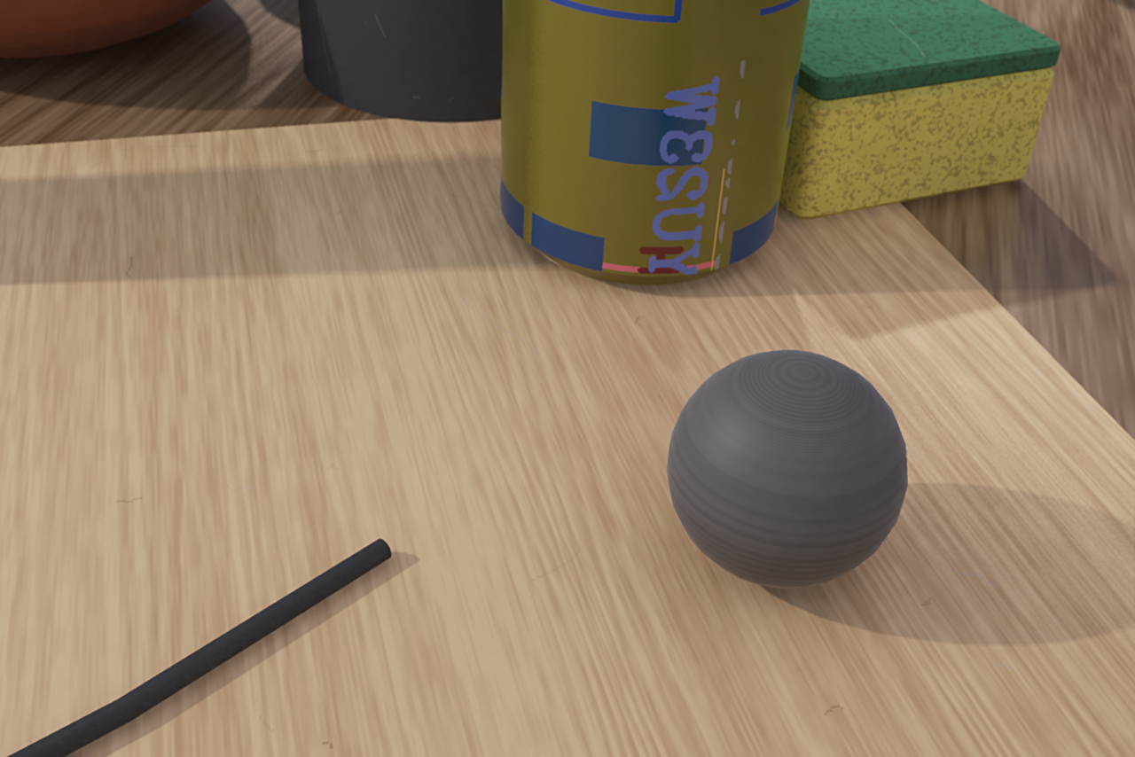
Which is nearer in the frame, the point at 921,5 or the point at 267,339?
the point at 267,339

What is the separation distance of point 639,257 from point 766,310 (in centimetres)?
3.2

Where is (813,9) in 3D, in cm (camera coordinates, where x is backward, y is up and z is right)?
(-34.3, 9.8, 6.5)

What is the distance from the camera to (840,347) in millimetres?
283

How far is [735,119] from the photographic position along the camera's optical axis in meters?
0.275

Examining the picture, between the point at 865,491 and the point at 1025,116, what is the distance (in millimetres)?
178

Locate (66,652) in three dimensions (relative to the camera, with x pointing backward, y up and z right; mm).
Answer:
(-204, -43, -79)

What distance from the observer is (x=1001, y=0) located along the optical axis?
18.63 inches

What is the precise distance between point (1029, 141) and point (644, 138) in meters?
0.128

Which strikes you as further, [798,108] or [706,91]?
[798,108]

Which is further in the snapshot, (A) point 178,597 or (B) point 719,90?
(B) point 719,90

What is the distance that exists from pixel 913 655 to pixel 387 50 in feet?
0.740

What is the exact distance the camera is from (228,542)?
0.225 metres

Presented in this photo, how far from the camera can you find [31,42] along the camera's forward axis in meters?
0.365

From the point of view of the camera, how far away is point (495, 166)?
34.7 centimetres

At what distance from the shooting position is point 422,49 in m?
0.355

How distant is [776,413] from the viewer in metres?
0.200
